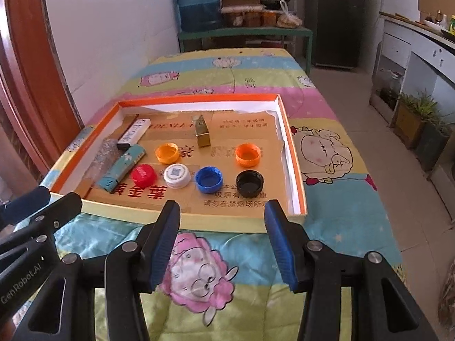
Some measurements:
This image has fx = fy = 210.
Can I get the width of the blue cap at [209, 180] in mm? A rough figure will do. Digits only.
32

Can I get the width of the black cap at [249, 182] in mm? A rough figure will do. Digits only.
30

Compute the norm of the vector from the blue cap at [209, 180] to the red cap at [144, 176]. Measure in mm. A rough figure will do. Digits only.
79

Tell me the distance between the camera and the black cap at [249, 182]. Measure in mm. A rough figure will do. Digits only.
233

